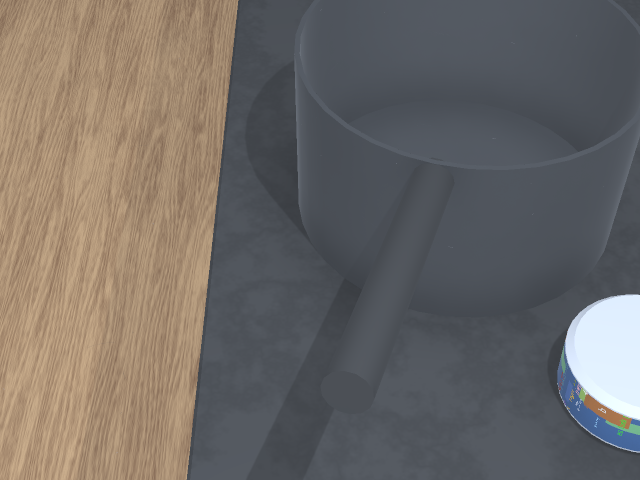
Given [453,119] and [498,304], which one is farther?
[453,119]

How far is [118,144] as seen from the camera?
182.8 cm

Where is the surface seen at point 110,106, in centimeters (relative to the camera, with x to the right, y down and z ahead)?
(-33.3, -21.2, 189.2)

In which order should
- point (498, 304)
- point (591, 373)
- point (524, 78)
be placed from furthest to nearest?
point (524, 78) > point (498, 304) > point (591, 373)

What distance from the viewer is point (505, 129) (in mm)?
786

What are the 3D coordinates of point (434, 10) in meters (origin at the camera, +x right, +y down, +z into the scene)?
(0.073, -0.146, 0.757)

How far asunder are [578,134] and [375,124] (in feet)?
0.432

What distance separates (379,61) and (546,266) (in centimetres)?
19.3

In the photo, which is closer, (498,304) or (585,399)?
(585,399)

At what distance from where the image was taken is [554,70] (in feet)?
2.489

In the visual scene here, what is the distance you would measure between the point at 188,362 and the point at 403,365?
911 mm

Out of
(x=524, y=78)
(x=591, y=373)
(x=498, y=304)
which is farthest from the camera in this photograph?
(x=524, y=78)

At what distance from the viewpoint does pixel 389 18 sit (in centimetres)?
75.1

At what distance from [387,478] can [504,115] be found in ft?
0.974

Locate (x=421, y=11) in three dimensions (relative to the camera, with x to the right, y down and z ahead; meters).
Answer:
(0.064, -0.145, 0.756)

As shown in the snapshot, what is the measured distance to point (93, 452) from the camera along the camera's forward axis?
4.700 ft

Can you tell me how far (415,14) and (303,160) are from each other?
14.0cm

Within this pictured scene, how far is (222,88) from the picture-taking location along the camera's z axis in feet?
6.330

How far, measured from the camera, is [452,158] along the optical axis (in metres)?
0.765

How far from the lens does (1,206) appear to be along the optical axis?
172.8cm

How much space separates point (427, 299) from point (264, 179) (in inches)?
5.77

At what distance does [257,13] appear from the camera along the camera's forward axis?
88.1 centimetres
